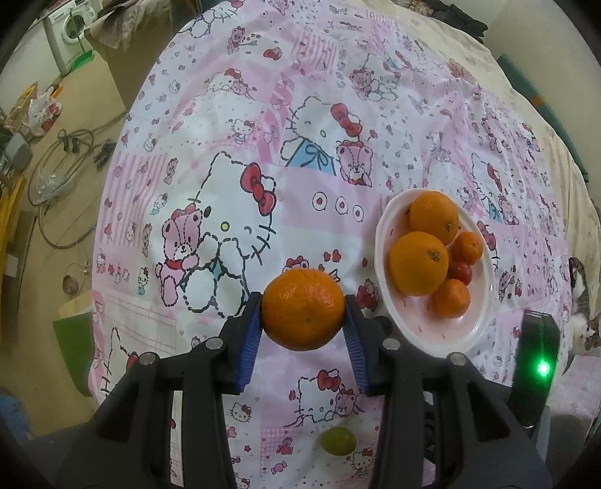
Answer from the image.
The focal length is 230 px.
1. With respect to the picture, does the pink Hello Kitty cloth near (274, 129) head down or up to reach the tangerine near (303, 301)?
down
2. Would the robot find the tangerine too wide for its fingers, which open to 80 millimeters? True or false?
false
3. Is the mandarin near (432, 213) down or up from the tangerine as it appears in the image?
up
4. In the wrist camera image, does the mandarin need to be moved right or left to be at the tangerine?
left
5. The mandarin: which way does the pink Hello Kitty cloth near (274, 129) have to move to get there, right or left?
right
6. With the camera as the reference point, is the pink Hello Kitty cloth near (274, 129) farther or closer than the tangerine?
farther
